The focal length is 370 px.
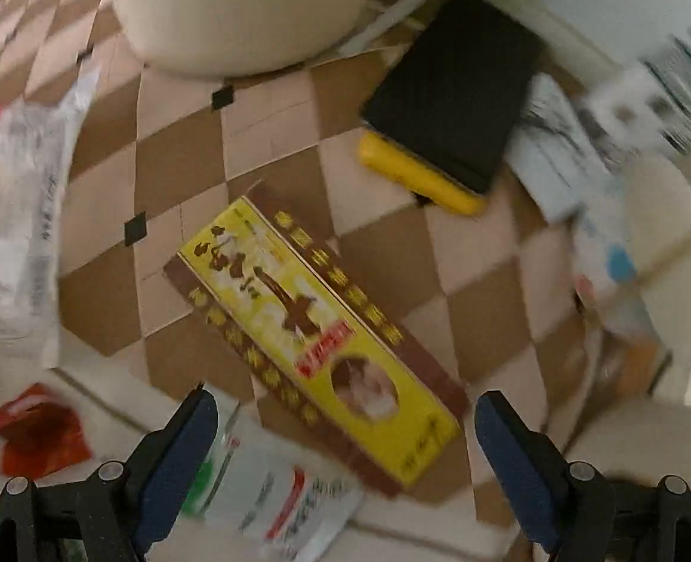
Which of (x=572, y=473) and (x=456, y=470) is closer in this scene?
(x=572, y=473)

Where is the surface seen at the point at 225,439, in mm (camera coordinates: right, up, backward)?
(-58, -75, -163)

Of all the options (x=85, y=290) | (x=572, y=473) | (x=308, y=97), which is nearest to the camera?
(x=572, y=473)

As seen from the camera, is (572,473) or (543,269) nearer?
(572,473)

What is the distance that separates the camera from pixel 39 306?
15.2 centimetres

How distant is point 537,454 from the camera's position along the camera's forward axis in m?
0.072

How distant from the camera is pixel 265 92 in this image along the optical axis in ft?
0.631

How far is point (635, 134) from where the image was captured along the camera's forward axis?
0.193 metres

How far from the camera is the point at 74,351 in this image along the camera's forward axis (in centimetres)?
15.5

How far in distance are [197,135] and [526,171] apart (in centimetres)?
19.4

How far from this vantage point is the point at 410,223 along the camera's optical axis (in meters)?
0.194

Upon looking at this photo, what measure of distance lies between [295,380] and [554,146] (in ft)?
0.711

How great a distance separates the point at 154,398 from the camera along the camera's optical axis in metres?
0.160

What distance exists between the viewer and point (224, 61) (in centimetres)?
17.4

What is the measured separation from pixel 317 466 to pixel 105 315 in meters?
0.131

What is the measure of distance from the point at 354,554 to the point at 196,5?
0.966 ft

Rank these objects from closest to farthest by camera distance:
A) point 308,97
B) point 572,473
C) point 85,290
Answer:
point 572,473 → point 85,290 → point 308,97

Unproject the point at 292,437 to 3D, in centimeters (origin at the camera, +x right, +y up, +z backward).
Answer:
(-2.6, -7.5, -16.9)

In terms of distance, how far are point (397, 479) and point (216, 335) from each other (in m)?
0.112

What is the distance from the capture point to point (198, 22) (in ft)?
0.479

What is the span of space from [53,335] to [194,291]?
0.287ft

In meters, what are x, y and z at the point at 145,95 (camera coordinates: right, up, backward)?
(-0.118, 0.110, -0.180)
